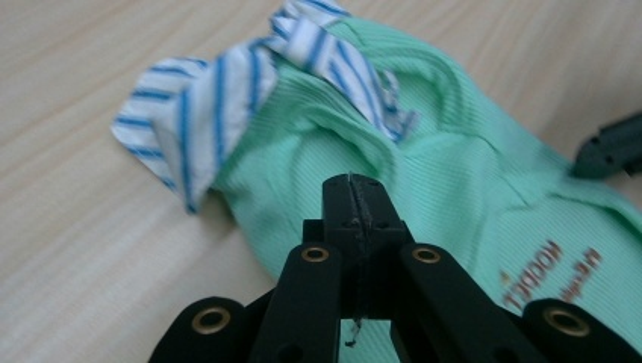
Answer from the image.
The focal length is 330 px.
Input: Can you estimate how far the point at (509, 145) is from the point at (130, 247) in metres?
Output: 0.194
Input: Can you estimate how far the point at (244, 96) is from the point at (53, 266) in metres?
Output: 0.107
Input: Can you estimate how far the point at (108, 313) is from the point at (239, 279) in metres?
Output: 0.053
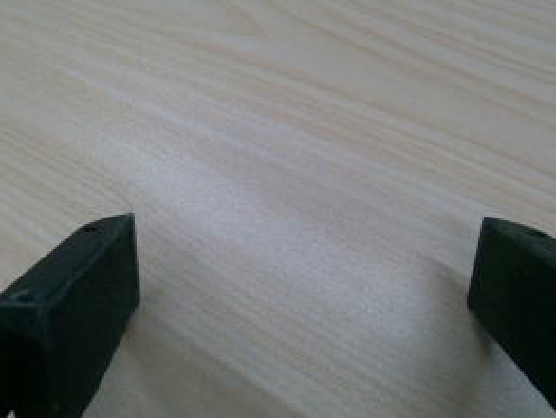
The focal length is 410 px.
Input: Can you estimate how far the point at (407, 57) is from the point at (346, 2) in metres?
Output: 0.035
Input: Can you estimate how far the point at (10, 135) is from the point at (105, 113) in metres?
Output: 0.029
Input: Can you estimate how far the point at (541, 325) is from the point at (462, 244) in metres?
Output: 0.047
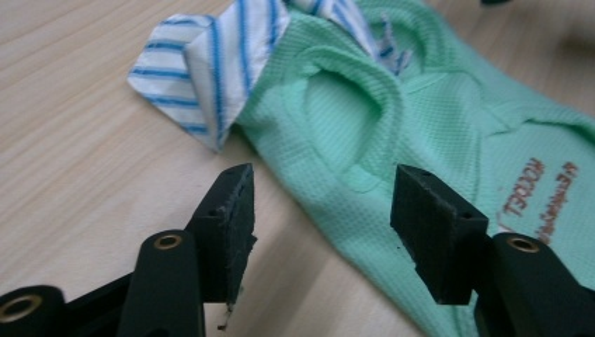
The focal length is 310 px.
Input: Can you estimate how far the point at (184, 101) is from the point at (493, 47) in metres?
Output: 0.215
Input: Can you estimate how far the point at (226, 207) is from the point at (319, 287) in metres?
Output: 0.075
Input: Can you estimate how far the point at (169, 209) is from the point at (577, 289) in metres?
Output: 0.132
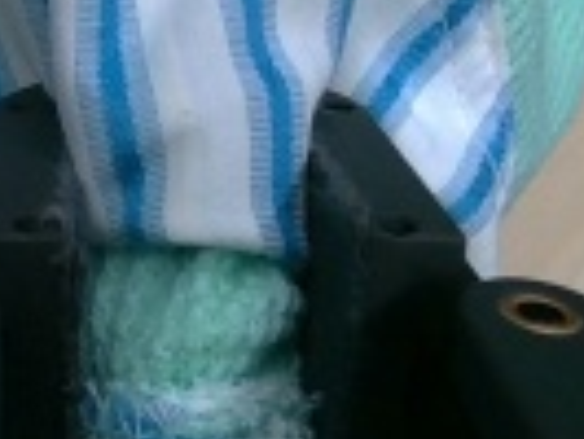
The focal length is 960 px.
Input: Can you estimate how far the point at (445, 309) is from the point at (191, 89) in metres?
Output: 0.029
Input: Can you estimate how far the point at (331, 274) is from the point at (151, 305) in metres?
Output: 0.017
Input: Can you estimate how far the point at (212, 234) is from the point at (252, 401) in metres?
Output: 0.016
